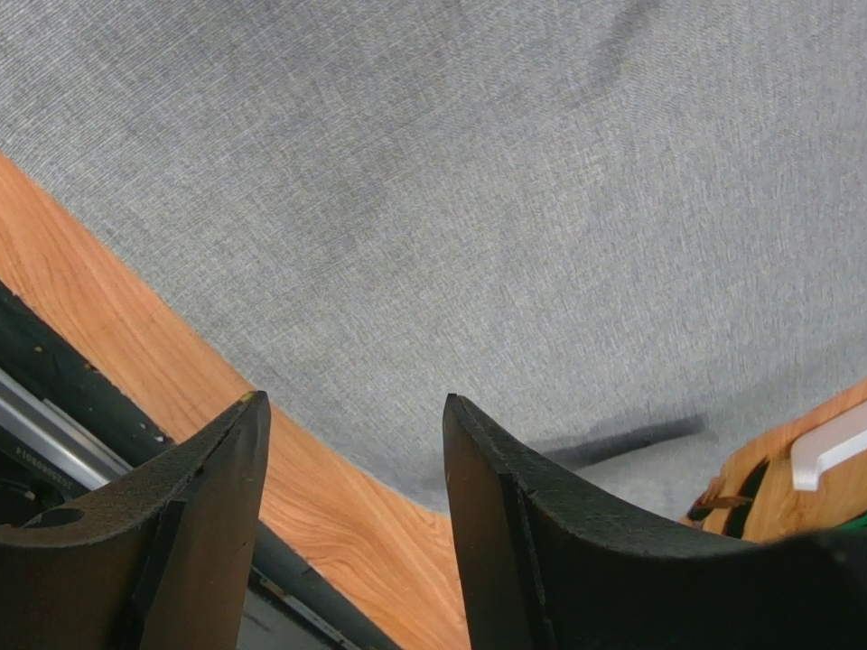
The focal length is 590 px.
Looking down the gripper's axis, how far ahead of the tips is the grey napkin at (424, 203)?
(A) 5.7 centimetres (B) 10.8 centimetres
B
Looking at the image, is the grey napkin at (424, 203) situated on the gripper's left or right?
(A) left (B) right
B
